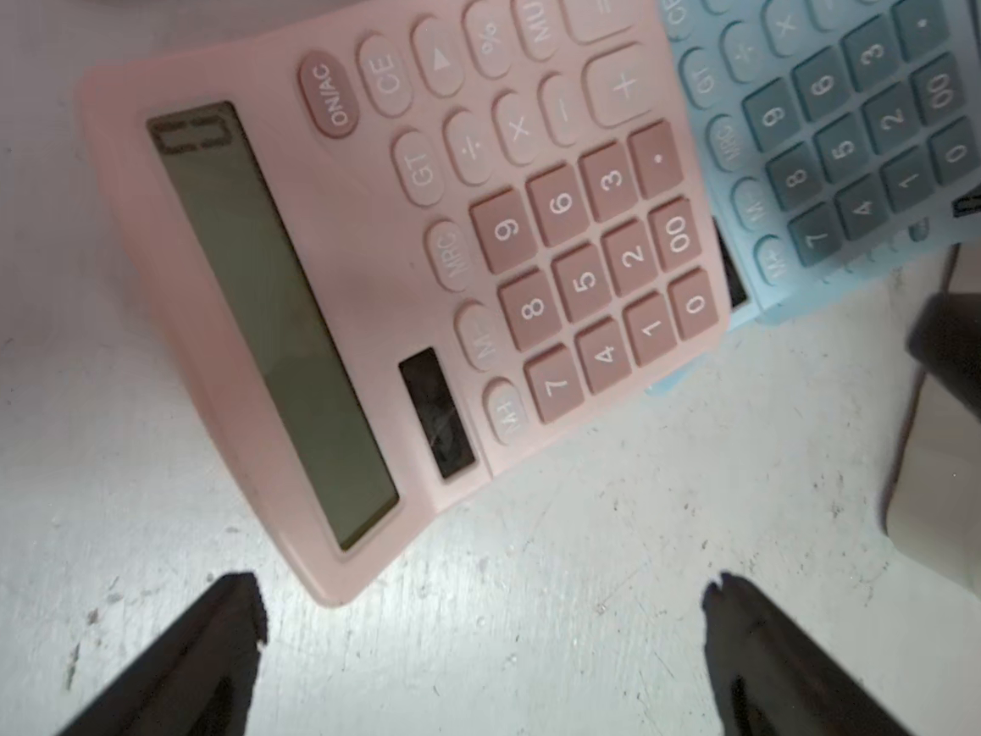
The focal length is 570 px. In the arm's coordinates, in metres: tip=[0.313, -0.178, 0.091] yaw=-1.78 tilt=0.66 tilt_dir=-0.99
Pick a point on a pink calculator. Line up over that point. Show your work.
Pink calculator: at (410, 262)
Going straight down, the gripper lands at: (383, 510)
Error right in the image ≈ 0.008 m
Error up in the image ≈ 0.056 m
Image right, in the arm's axes = (cos(yaw), sin(yaw)) = (cos(-1.78), sin(-1.78)) = (-0.208, -0.978)
Image up, in the arm's axes = (-sin(yaw), cos(yaw)) = (0.978, -0.208)
Move = error right × image right + error up × image up = 0.008 × (-0.208, -0.978) + 0.056 × (0.978, -0.208) = (0.053, -0.019) m
Goal = tip + move = (0.313, -0.178) + (0.053, -0.019) = (0.366, -0.197) m
Length of the move = √(0.053² + (-0.019)²) = 0.056 m
Already lined up (within 0.02 m)? 0.056 ≥ 0.02, so no
